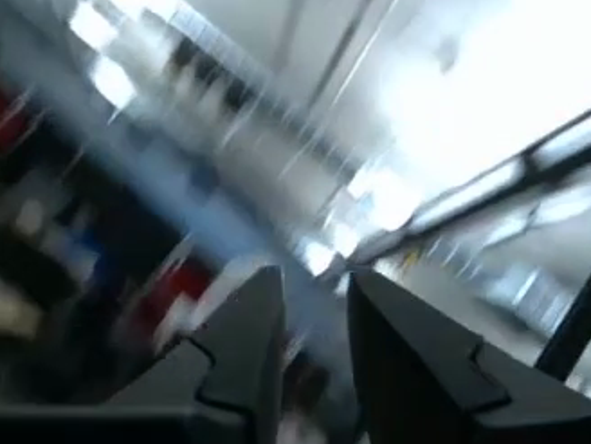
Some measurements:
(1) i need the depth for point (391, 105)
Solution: 339 cm
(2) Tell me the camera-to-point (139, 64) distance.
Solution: 419 cm
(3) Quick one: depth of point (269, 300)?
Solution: 9 cm
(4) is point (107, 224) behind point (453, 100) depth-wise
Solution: Yes
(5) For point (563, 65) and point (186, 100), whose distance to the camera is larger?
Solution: Point (186, 100)
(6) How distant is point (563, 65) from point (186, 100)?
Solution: 270 cm
